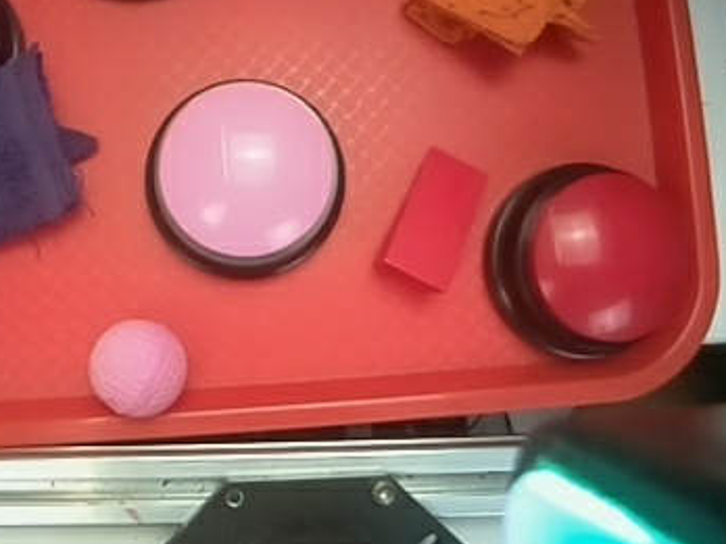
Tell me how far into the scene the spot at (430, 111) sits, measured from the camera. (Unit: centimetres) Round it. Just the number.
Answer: 33
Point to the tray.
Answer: (247, 378)
